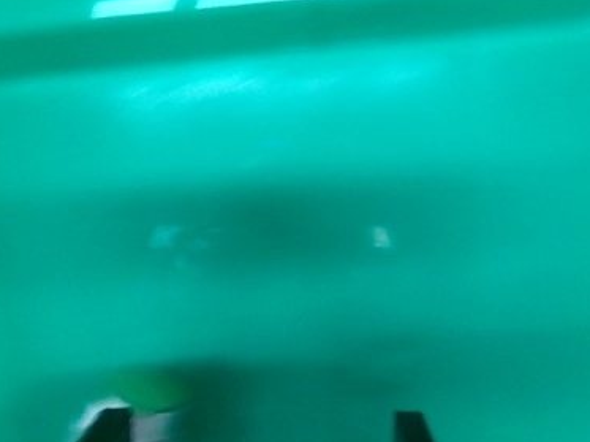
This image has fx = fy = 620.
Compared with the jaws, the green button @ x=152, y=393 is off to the left.
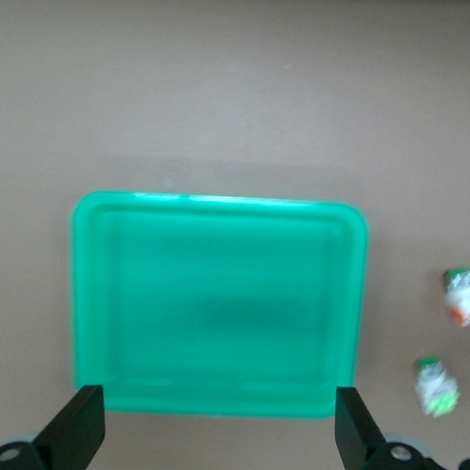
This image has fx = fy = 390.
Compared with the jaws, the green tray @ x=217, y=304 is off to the left.
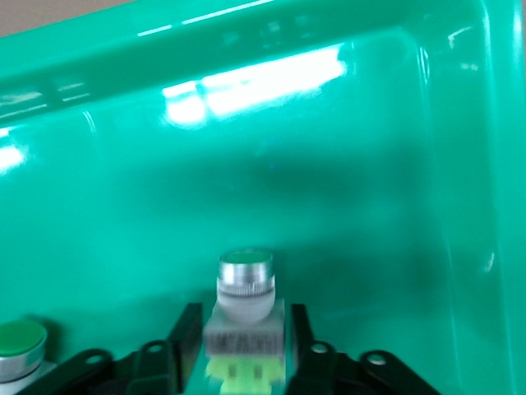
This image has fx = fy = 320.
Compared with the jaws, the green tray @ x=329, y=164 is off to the right.
